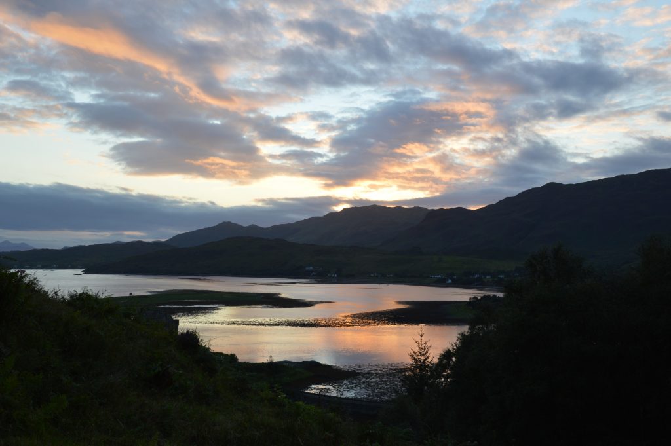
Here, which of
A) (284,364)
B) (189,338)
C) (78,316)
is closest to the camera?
(78,316)

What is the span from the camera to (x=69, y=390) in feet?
38.4

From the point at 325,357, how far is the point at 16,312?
190 ft

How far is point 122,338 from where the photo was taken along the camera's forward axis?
16.3 metres

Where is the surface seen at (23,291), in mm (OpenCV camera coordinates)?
(-10017, 2186, 14820)

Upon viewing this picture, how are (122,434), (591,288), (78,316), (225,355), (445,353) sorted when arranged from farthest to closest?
1. (445,353)
2. (591,288)
3. (225,355)
4. (78,316)
5. (122,434)

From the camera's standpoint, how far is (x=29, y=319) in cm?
1391

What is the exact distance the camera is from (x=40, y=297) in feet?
53.8

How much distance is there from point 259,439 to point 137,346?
6.69 metres

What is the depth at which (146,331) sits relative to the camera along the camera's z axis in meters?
18.3

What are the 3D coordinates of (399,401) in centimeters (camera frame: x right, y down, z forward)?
(537, 1499, 3884)

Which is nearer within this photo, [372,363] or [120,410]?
[120,410]

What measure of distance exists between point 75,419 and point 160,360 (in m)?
5.67

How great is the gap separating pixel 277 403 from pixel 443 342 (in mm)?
66546

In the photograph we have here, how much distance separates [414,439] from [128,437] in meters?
12.2

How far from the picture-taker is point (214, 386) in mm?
16703

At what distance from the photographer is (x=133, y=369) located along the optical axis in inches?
571

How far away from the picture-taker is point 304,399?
40719 millimetres

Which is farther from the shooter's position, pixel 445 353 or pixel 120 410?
pixel 445 353

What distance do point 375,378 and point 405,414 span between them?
1937 cm

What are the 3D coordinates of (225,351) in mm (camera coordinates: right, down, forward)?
(-16282, 18940, 68125)

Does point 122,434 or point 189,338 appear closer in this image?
point 122,434

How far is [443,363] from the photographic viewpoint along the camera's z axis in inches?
1818
